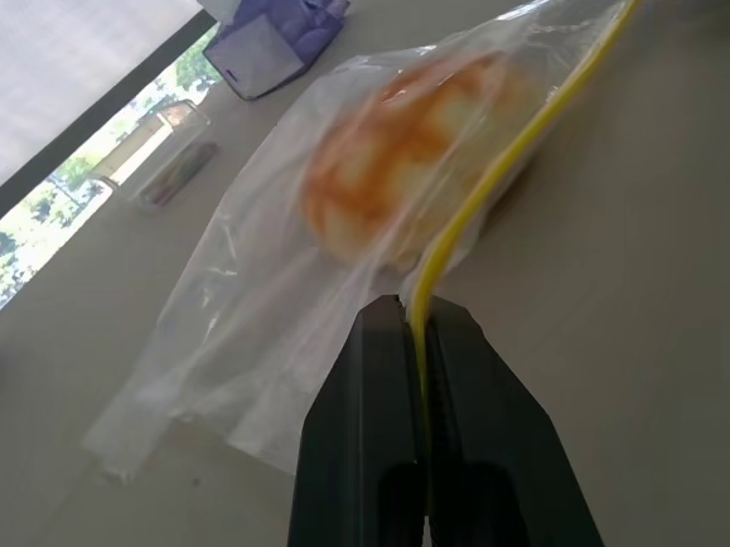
Is the point at (482, 261) at less than 80mm from the camera? (yes/no)
=> no
Pick the nearer of the point at (154, 182) and the point at (620, 117).
=> point at (620, 117)
Is the point at (20, 145) farther from the camera than the point at (670, 303)? (yes/no)
=> yes
Work out how far the point at (353, 357) is from the camera's viewpoint. Use millimeters. Digits only.
=> 74
depth from camera for the point at (706, 532)
Use millimeters. Digits only.
=> 79
What's the as-the-crow-flies distance from the point at (670, 303) to the point at (20, 145)? Use millimeters. Digits only.
=> 825
